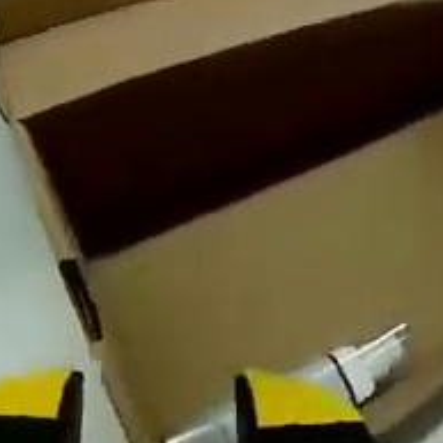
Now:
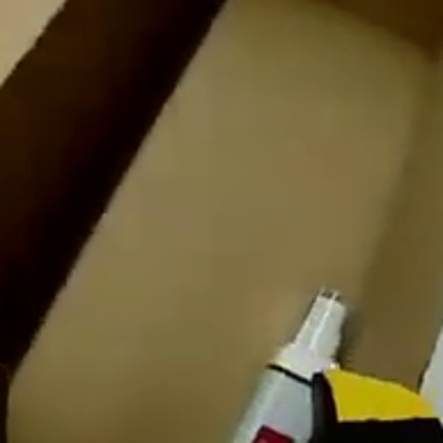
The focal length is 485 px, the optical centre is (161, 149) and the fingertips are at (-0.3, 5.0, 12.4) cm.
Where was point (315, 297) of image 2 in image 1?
[389, 330]
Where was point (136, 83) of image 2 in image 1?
[337, 123]
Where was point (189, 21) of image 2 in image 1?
[404, 105]
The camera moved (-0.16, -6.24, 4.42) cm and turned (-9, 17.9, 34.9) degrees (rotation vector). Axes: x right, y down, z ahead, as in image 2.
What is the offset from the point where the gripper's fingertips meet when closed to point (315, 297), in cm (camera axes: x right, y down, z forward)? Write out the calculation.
In image 1: (389, 330)
Lens distortion: large, but it mostly cancels out here
Without the rotation = (389, 330) rotated by (9, -17.9, -34.9) degrees = (259, 138)
Parallax in y = 138 - 297 = -159 px
Pixels from centre = 138 - 149 = -11 px
Depth = (focal length * move down - pixels from centre * move ahead) / parallax = (485 * (-6.24) - (-11) * 4.42) / (-159) = (-3026.4 - (-48.62)) / (-159) = -2977.78 / (-159) = 18.7 cm
Right of the camera: about 6.4 cm
Down from the camera: about 6.1 cm
Offset = (right, down, depth) - fingertips = (6.4, 6.1, 18.7) - (-0.3, 5.0, 12.4) = (6.7, 1.1, 6.3) cm
Between the fingers? no
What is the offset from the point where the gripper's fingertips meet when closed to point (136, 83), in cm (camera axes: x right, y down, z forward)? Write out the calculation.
In image 1: (337, 123)
Lens distortion: too large to triangulate
Estimated depth: about 23.2 cm
Right of the camera = (x - centre x) * depth / focal length = (136 - 161) * 23.2 / 485 = -1.2 cm
Down from the camera = (y - centre y) * depth / focal length = (83 - 149) * 23.2 / 485 = -3.2 cm
Offset = (right, down, depth) - fingertips = (-1.2, -3.2, 23.2) - (-0.3, 5.0, 12.4) = (-0.9, -8.2, 10.8) cm
Between the fingers? no
